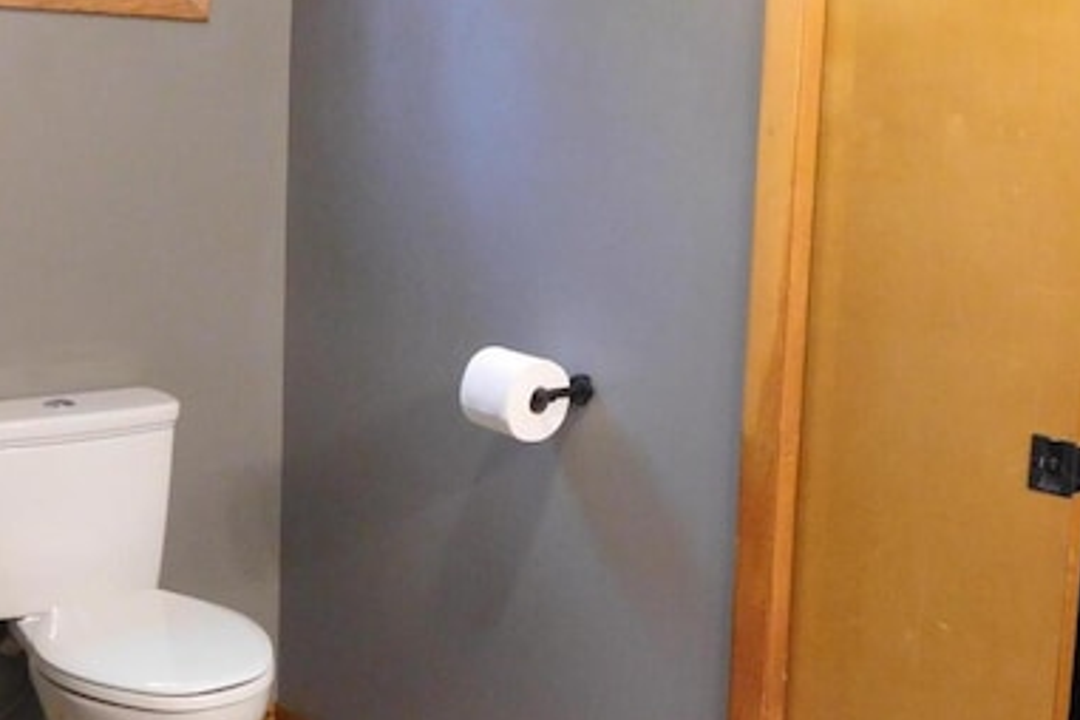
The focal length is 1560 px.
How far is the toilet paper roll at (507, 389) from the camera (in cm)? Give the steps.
Endpoints: (458, 399), (568, 399)
True size ≈ 17.6 cm
Size in pixels = 568 - 458 = 110 px
Depth = focal length * true size / size in pixels = 1560 * 17.6 / 110 = 249.6 cm
